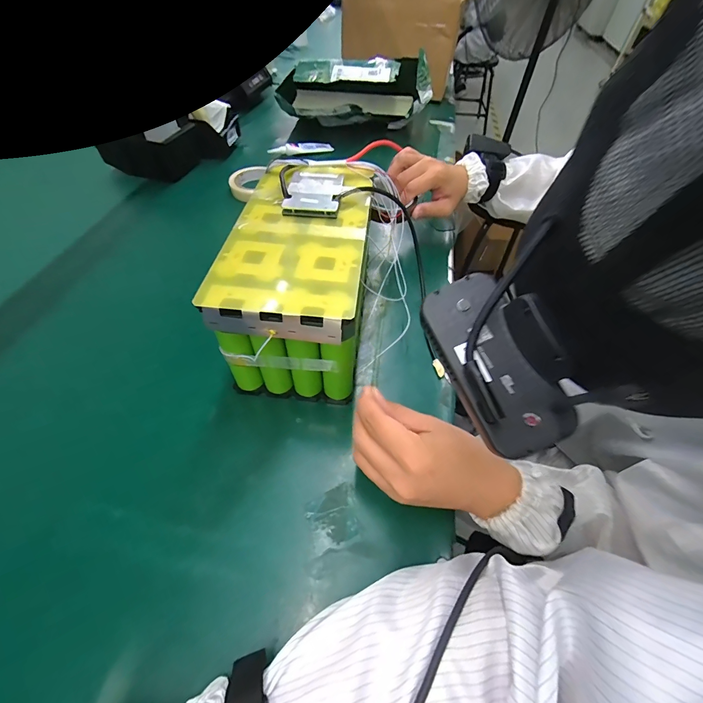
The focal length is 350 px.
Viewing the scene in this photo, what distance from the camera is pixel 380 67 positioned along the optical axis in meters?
0.729

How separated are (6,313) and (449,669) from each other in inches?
24.67

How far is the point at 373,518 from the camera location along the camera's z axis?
0.324 meters

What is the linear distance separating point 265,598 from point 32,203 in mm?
1031

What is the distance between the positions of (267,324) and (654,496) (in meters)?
0.381

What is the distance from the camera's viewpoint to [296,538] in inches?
12.33

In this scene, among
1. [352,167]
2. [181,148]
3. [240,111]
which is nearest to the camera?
[352,167]

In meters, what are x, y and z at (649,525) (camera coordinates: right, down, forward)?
(0.261, 0.152, 0.304)

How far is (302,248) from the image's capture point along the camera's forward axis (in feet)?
1.120

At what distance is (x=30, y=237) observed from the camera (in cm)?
77.6

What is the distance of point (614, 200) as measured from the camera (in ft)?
0.411

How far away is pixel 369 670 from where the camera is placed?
210 mm

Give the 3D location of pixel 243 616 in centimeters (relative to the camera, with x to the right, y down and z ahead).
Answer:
(-8.5, 20.8, 27.4)

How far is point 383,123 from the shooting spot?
835 millimetres

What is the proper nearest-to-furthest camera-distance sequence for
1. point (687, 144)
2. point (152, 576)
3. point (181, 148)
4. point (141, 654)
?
point (687, 144), point (141, 654), point (152, 576), point (181, 148)

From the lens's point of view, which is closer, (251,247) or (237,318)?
(237,318)

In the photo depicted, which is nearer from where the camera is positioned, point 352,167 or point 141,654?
point 141,654

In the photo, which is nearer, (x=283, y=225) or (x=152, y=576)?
(x=152, y=576)

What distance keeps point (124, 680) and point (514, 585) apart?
285mm

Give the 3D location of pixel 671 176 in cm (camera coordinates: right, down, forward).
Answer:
(9.7, -5.3, 10.5)

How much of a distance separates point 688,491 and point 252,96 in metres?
1.118

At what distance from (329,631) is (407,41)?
1.158 m

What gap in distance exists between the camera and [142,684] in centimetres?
24.9
